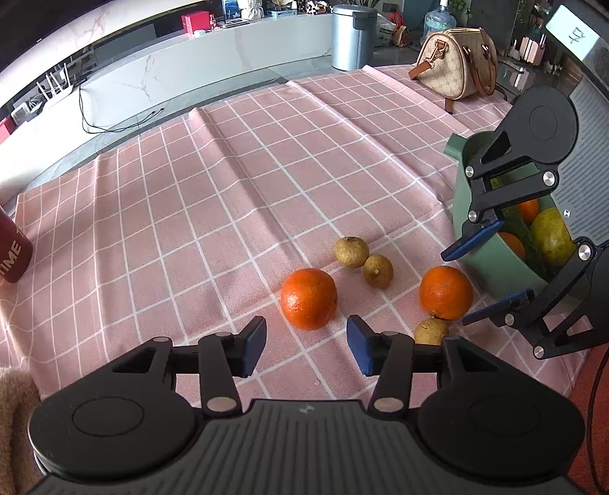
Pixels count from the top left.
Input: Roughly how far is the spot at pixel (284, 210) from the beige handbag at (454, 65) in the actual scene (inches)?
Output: 15.6 inches
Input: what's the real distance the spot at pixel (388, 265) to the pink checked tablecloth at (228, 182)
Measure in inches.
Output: 7.2 inches
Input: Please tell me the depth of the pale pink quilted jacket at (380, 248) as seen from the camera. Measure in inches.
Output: I can't spot any pale pink quilted jacket.
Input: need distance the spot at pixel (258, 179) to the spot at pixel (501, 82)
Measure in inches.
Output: 97.0 inches
